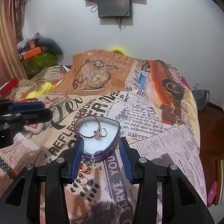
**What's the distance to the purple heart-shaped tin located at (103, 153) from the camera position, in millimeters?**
185 millimeters

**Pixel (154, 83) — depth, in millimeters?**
547 millimeters

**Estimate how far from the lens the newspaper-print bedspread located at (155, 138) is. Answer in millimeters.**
235 millimeters

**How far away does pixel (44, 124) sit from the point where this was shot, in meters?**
0.274 meters

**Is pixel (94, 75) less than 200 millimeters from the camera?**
No

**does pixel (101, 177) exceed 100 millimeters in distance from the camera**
Yes

